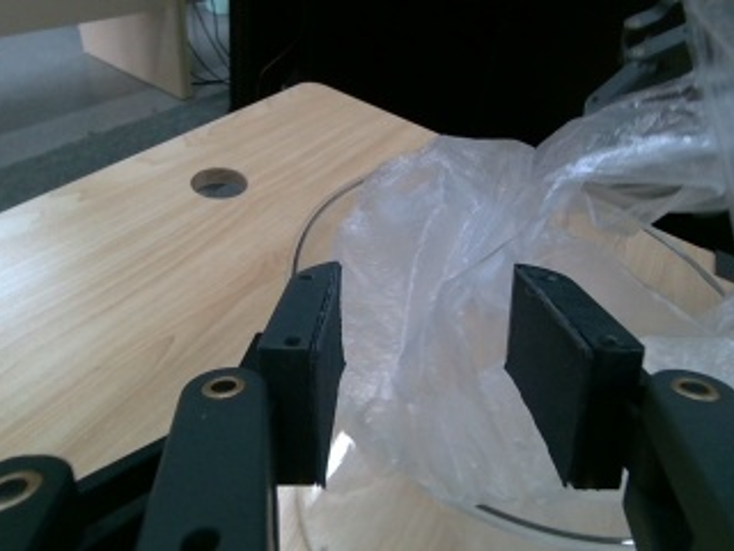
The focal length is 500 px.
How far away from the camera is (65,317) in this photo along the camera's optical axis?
1.060 ft

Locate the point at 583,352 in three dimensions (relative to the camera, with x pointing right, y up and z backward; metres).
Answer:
(0.033, -0.012, -0.073)

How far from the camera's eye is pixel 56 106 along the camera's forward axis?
5.672 feet

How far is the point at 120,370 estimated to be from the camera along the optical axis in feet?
0.990

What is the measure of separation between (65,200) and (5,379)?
172 millimetres

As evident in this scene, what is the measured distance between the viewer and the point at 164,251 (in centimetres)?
38.1

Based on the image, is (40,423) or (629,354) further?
(40,423)

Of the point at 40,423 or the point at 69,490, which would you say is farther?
the point at 40,423

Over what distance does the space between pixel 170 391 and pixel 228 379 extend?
0.820 feet

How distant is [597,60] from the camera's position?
44.05 inches

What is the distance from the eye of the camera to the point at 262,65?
5.115ft

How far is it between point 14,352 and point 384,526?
238 mm

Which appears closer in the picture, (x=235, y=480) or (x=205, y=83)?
(x=235, y=480)

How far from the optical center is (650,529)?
67 millimetres

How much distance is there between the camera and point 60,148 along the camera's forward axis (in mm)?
1560

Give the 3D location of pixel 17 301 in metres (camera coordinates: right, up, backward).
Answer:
(-0.226, -0.017, -0.327)

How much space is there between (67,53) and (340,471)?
233.9cm
